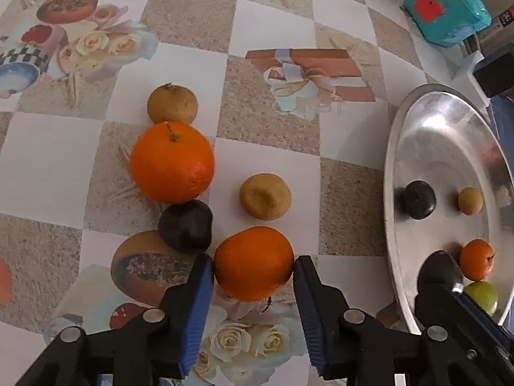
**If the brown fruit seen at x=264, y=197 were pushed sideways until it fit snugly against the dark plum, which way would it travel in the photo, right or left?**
left

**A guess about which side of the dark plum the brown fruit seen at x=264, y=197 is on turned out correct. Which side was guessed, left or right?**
right

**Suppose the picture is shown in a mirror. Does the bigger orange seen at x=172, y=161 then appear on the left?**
no

